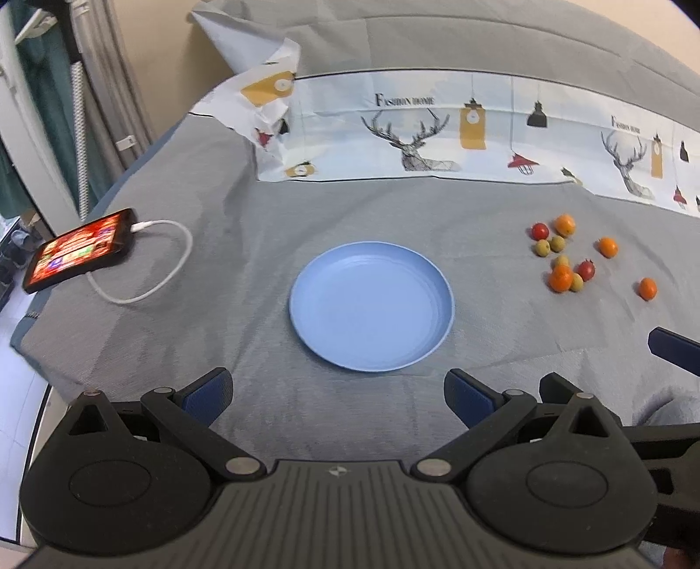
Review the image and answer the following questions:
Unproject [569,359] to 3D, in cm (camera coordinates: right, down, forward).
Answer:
(28.0, 8.2, 32.2)

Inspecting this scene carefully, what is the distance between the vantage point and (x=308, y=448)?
11.89 inches

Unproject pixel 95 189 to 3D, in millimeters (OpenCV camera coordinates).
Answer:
(-653, -273, 653)

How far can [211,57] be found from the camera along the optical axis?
2.225 feet

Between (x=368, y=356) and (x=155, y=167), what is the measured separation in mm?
378

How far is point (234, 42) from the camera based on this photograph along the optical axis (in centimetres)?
50.7

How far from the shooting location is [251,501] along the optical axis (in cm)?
4.9

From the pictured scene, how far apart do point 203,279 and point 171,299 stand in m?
0.067

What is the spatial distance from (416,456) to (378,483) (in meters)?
0.273

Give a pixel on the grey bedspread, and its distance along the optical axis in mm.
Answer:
[263, 210], 535 mm

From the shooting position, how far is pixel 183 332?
32.2 centimetres

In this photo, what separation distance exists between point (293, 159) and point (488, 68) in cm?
48.1

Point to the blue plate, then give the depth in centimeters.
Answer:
[372,307], 40.3 centimeters

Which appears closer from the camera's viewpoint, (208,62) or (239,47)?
(239,47)

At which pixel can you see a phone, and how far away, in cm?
[79, 252], 26.1 cm

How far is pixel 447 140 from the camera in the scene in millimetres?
650

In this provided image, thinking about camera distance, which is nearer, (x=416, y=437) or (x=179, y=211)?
(x=416, y=437)

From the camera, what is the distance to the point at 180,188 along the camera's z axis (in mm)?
367

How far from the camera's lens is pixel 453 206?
20.92 inches

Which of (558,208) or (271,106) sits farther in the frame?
(271,106)
